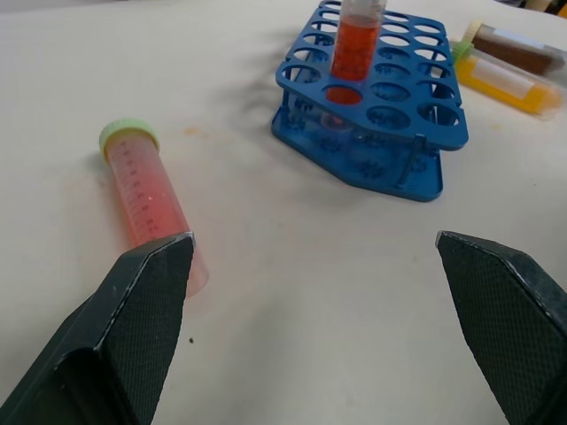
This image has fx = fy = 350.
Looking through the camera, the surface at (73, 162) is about 21.7 centimeters away.
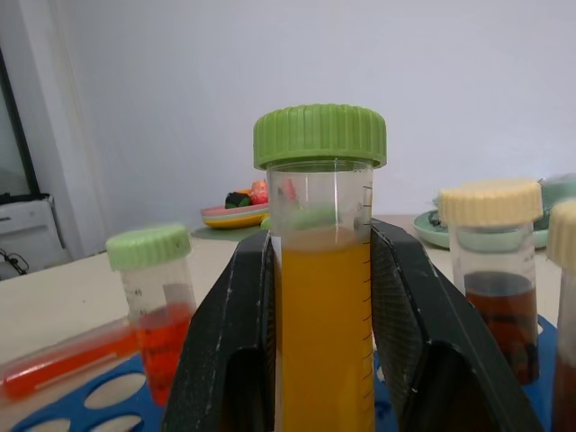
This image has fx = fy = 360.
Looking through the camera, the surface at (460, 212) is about 12.6 centimeters away.
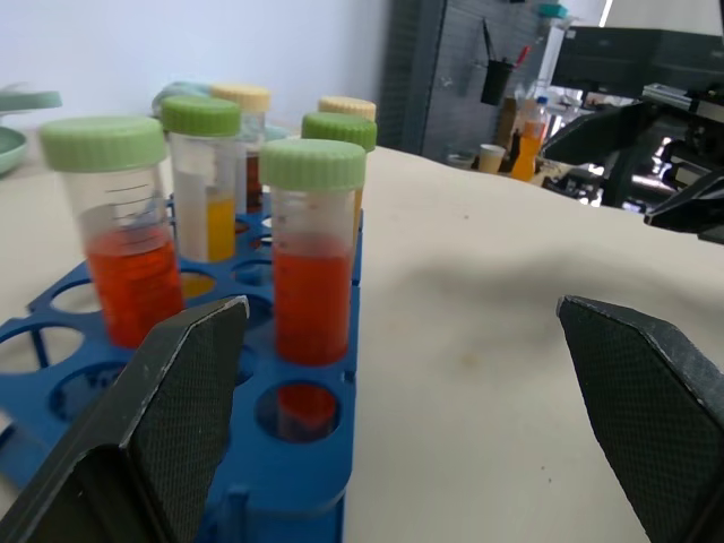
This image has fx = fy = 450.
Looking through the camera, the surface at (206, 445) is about 7.6 centimeters away.
